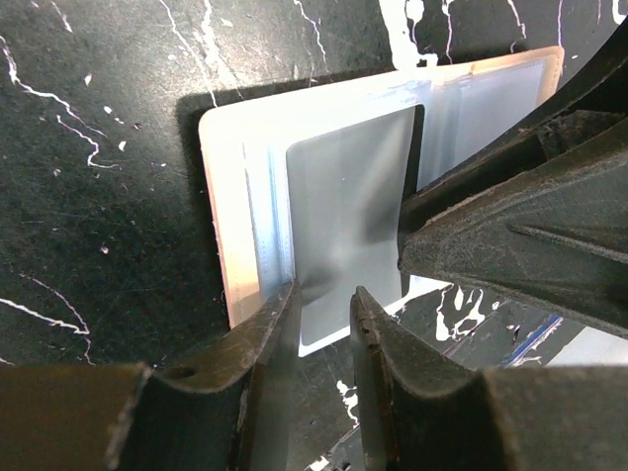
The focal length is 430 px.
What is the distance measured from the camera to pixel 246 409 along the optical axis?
0.062m

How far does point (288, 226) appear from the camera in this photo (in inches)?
5.49

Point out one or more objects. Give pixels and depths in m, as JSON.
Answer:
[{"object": "grey card", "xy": [347, 235], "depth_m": 0.155}]

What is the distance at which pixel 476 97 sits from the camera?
0.532ft

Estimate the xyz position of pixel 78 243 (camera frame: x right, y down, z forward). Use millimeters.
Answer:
(-62, 2, 114)

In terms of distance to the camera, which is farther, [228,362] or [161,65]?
[161,65]

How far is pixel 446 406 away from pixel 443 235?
0.089 meters

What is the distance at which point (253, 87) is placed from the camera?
12.2 centimetres

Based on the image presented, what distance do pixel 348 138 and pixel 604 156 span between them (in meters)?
0.071

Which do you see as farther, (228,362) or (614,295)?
(614,295)

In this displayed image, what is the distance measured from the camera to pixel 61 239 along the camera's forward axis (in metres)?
0.111

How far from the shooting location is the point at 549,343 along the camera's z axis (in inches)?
13.19

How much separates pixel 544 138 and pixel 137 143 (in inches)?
4.69

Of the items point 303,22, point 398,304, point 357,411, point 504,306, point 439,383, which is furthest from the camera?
point 504,306

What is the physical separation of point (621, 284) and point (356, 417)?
0.148m

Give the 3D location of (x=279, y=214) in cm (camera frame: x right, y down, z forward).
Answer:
(-1.1, -0.7, 13.6)

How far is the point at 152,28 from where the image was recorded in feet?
0.336

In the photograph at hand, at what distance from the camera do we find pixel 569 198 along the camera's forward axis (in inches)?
4.43
